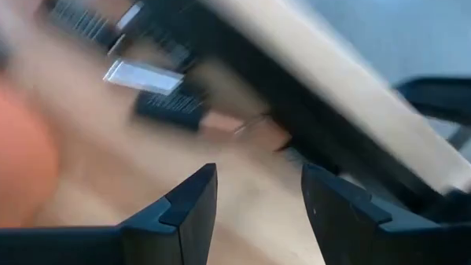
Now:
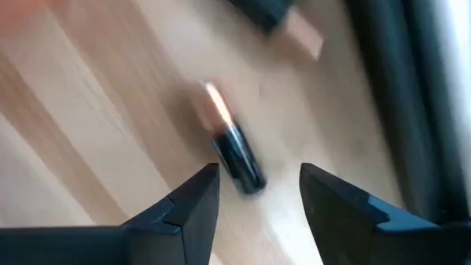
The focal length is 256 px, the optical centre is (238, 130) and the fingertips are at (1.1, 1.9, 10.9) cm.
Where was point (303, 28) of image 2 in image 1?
[222, 119]
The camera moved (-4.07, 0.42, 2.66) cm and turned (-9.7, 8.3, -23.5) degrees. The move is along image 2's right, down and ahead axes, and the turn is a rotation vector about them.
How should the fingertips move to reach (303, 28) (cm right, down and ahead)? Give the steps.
In image 1: (222, 119)
Lens distortion: small
Without the rotation = (222, 119) rotated by (9.7, -8.3, 23.5) degrees = (199, 62)
Disparity in x = 199 - 303 = -104 px
Pixels from centre = 199 - 238 = -39 px
Depth = (focal length * move right - pixels from centre * move ahead) / disparity = (256 * (-4.07) - (-39) * 2.66) / (-104) = (-1041.92 - (-103.74)) / (-104) = -938.18 / (-104) = 9.0 cm
Right of the camera = (x - centre x) * depth / focal length = (303 - 238) * 9.0 / 256 = 2.3 cm
Down from the camera = (y - centre y) * depth / focal length = (28 - 130) * 9.0 / 256 = -3.6 cm
From the fingertips = (right, down, depth) - fingertips = (2.3, -3.6, 9.0) - (1.1, 1.9, 10.9) = (1.2, -5.5, -1.9) cm
Between the fingers? no
